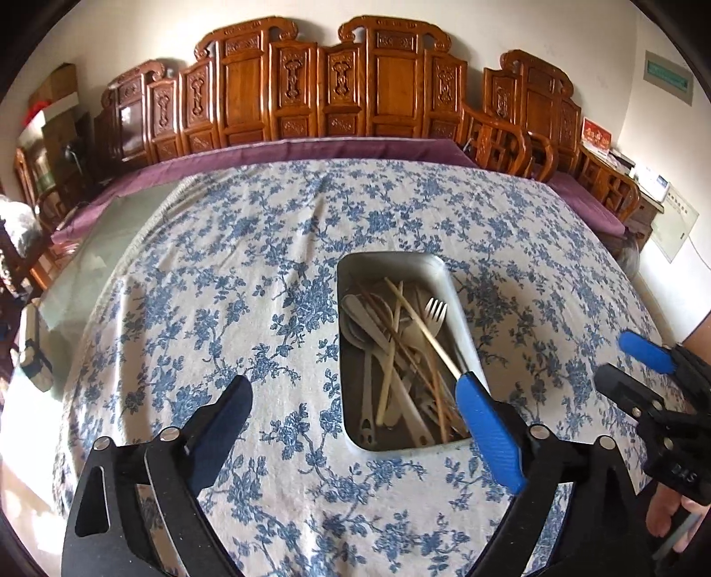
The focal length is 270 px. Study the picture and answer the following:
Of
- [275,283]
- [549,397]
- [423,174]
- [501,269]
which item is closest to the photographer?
[549,397]

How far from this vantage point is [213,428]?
76 mm

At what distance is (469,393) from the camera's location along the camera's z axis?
10.4 centimetres

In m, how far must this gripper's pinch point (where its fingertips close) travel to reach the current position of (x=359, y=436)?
0.126

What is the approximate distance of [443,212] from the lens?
0.462 m

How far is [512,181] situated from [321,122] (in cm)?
87.1

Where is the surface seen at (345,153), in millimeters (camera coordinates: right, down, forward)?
(-38, -556, 918)

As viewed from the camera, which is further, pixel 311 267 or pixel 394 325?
pixel 311 267

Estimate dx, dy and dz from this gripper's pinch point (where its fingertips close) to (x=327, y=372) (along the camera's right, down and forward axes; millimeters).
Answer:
(-28, 36, 135)

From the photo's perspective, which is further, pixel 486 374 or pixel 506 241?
pixel 506 241

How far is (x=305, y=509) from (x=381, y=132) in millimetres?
1327

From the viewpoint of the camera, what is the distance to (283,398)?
0.245 m

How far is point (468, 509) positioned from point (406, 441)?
92mm

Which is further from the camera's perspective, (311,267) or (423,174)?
(423,174)

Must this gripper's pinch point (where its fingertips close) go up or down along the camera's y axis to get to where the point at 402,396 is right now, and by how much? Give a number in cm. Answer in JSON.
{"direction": "down", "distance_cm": 4.5}

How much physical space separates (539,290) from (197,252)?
536 mm

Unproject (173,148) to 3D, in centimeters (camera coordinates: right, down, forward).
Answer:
(-93.2, -79.3, 100.9)

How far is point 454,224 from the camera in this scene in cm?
44.1

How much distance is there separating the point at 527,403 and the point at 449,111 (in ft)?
4.248

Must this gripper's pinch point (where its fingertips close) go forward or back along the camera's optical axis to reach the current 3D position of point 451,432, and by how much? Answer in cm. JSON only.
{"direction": "forward", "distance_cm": 7.0}

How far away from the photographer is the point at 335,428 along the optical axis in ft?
0.752

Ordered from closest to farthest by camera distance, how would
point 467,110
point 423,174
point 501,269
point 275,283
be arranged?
point 275,283 → point 501,269 → point 423,174 → point 467,110

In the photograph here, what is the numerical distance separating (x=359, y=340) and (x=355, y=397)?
5.8 centimetres

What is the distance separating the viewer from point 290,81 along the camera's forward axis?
904 mm

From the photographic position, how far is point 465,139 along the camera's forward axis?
1028 mm

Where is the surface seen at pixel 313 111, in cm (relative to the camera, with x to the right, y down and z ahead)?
(-18.5, -85.6, 100.2)

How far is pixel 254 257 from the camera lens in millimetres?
371
